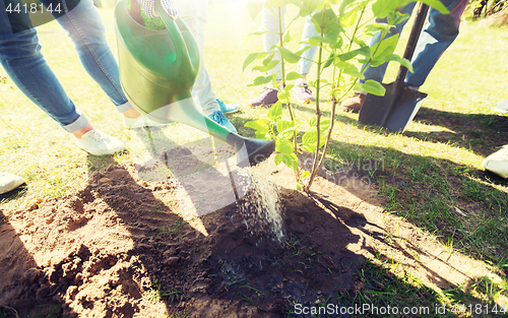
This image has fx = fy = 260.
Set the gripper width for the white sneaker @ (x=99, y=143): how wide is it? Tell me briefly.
Edge to edge, the white sneaker @ (x=99, y=143) spans 9.2 centimeters.
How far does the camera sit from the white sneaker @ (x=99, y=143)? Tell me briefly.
From the lens, the white sneaker @ (x=99, y=143) is about 103.6 centimeters away.
